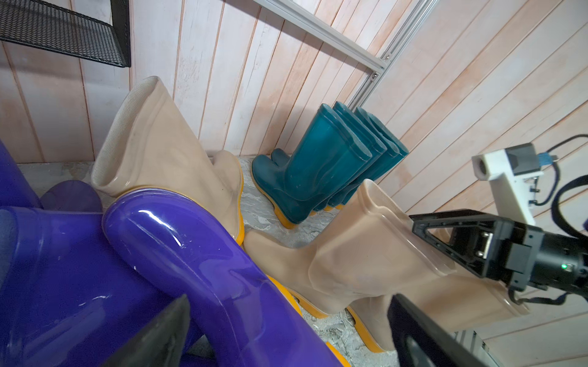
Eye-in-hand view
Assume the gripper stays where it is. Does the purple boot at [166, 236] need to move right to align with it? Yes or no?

Yes

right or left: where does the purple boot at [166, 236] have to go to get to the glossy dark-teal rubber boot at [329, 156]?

Right

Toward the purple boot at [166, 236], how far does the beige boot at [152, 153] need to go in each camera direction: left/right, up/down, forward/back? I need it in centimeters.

2.8 centimetres to the right, 7.7 centimetres down, 2.1 centimetres back

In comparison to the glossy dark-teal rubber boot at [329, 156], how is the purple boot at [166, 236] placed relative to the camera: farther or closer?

Closer

